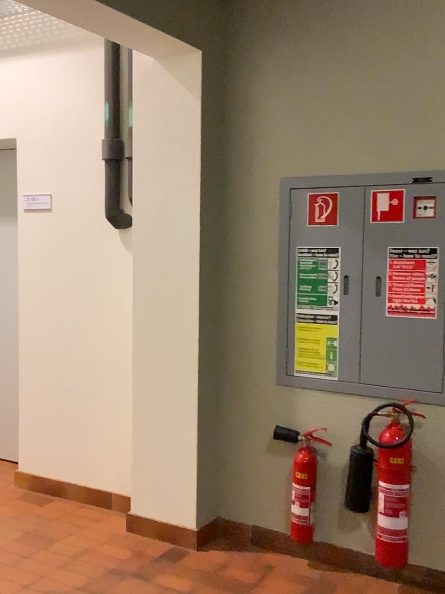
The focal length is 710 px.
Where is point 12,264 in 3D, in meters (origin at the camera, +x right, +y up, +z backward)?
(-1.26, 0.19, -4.24)

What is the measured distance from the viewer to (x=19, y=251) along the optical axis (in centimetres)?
414

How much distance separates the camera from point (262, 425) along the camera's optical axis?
3.36m

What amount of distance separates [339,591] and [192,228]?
5.52 ft

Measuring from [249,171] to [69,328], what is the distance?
1384 millimetres

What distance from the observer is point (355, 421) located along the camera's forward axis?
3119 millimetres

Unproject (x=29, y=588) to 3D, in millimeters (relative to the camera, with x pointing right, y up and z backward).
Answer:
(-794, -1196, -2906)

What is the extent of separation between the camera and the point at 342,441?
3.16m

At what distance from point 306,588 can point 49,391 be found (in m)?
1.86

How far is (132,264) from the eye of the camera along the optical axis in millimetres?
3461

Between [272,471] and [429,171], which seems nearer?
[429,171]

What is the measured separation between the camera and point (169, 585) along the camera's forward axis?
296 cm

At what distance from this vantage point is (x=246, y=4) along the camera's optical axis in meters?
3.29

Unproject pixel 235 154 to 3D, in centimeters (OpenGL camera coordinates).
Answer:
(6, 68, -336)

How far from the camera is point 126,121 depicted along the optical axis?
3.43 meters

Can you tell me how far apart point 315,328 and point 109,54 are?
1620 mm

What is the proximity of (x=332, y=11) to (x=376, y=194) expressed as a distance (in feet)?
2.70

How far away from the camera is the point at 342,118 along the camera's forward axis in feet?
10.1

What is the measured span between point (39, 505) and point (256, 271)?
176 cm
